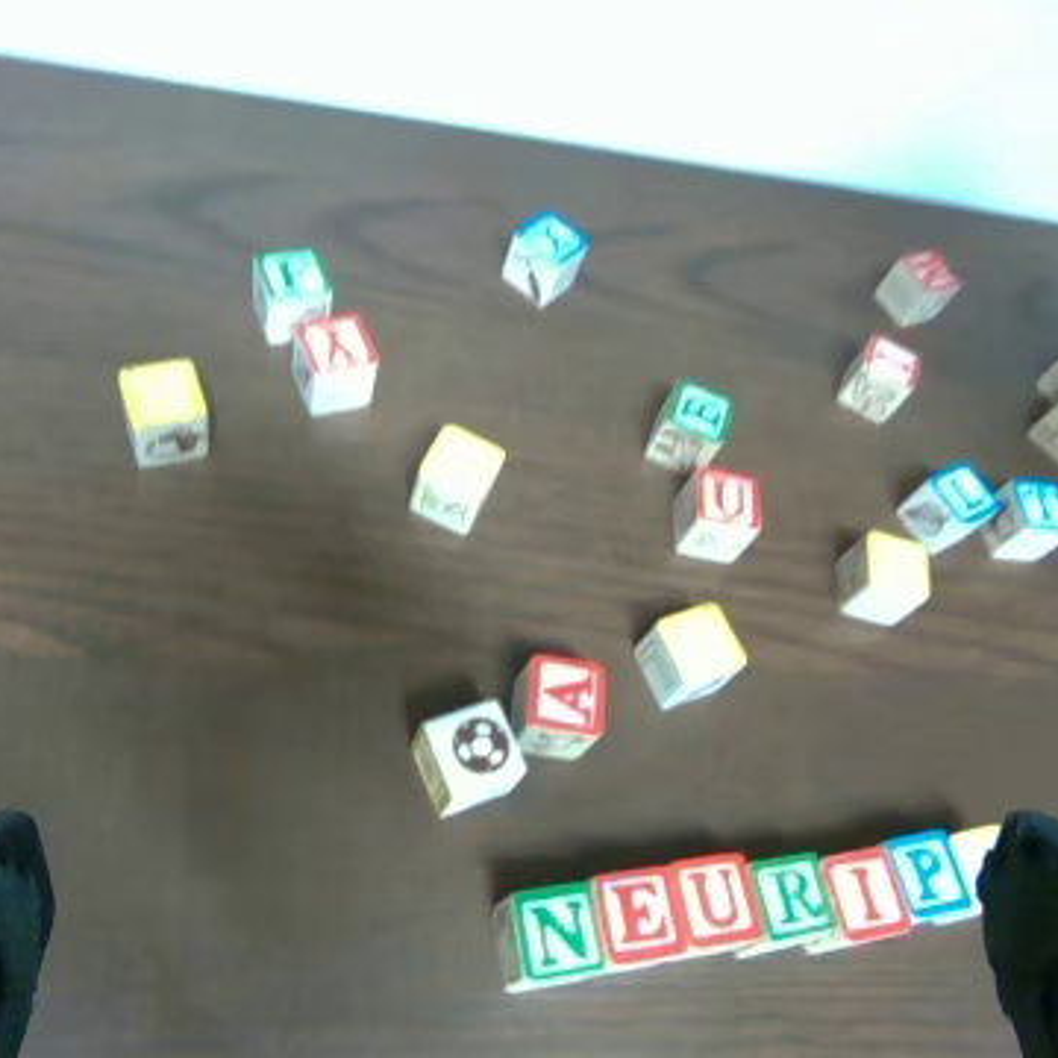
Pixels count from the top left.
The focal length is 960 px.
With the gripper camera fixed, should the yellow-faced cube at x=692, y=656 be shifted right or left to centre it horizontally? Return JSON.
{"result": "left"}
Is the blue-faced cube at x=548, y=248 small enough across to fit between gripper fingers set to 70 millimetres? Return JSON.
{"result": true}
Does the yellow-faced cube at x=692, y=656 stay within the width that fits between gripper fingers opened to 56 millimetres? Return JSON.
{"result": true}
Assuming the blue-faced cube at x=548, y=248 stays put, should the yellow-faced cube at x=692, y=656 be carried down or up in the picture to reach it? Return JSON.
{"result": "up"}
